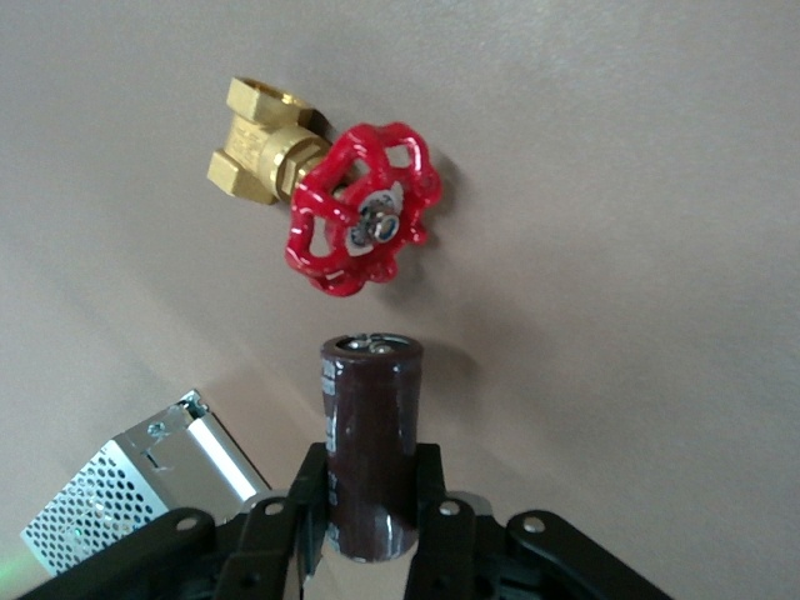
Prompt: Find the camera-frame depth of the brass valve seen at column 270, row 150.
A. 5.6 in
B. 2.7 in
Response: A

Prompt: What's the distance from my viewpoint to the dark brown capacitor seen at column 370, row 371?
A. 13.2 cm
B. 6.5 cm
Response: A

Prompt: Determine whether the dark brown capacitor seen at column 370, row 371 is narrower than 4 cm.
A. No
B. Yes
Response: B

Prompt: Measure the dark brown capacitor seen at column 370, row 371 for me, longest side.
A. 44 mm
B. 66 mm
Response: B

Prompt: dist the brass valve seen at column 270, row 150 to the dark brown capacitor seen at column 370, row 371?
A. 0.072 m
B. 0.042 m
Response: A

